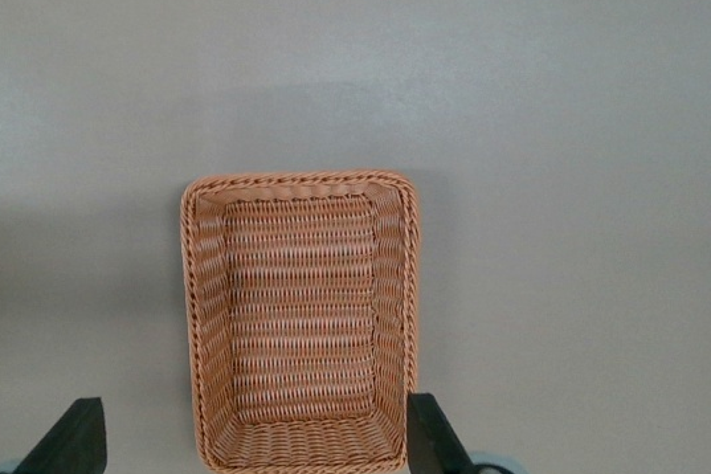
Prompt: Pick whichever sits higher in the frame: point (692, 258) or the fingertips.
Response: Point (692, 258)

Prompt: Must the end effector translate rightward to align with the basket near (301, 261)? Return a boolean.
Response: True

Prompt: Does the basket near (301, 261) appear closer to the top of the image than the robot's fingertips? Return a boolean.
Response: True

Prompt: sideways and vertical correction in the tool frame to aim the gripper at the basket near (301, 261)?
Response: Right 0.027 m and down 0.039 m

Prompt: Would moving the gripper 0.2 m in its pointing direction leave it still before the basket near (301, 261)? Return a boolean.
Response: True

